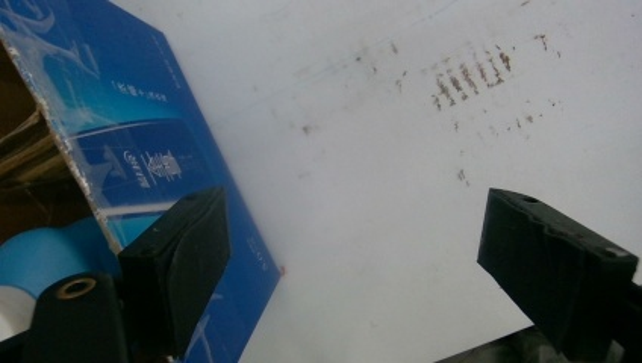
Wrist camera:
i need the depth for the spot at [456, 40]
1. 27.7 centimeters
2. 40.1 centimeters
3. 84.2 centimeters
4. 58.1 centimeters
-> 1.
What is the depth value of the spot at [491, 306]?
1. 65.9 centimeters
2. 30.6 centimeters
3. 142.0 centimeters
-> 2.
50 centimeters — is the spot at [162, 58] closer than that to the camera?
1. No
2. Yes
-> 2.
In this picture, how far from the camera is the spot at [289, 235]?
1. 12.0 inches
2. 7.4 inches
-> 1.
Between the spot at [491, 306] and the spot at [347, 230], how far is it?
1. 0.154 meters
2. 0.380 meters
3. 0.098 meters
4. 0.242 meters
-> 1.
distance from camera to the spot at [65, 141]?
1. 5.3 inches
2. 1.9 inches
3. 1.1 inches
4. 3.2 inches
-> 1.
